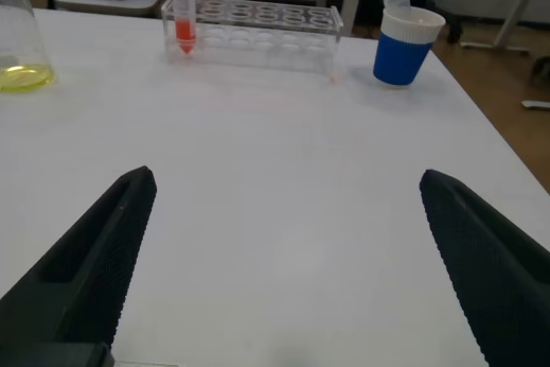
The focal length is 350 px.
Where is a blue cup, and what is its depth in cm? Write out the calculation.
Location: (411, 25)
Edge pixels: (379, 41), (429, 50)
Size in pixels = √((429 - 379)² + (50 - 41)²) = 51 px
Real size ≈ 6.5 cm
Depth = focal length × real size / size in pixels = 350 × 6.5 / 51 = 44.6 cm
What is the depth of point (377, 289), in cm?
25.8
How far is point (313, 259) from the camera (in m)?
0.272
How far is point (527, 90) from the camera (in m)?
2.226
